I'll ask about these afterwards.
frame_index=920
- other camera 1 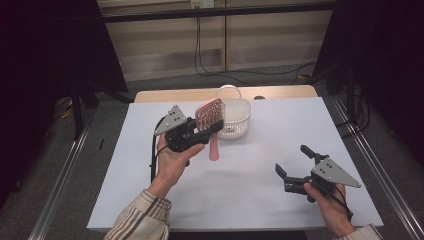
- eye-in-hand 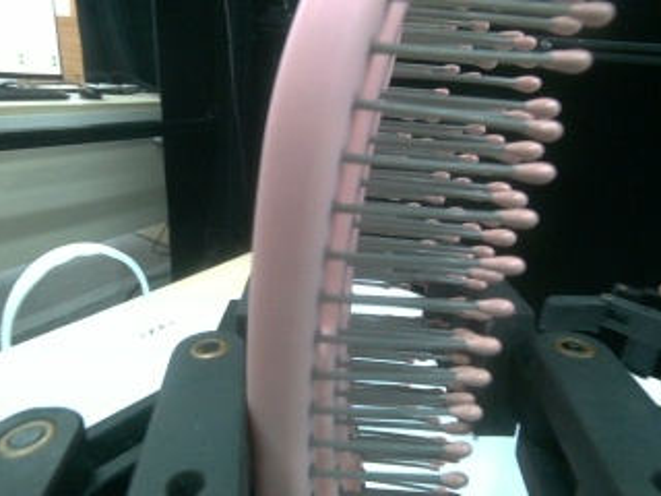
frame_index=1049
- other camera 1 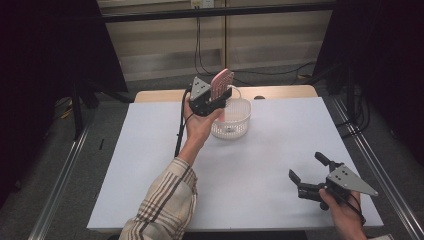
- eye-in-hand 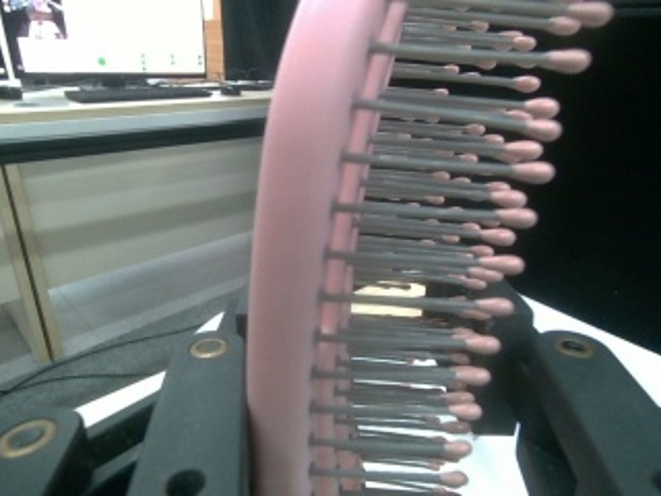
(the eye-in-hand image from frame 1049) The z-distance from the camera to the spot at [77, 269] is 4 ft.
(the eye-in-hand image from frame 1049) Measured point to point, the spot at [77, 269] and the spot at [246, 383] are 5 ft apart.
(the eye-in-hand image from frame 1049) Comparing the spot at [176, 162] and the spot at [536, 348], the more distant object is the spot at [176, 162].
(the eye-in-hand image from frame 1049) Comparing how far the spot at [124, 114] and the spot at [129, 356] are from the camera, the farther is the spot at [129, 356].
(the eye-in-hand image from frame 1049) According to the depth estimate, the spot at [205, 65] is 5 ft from the camera.
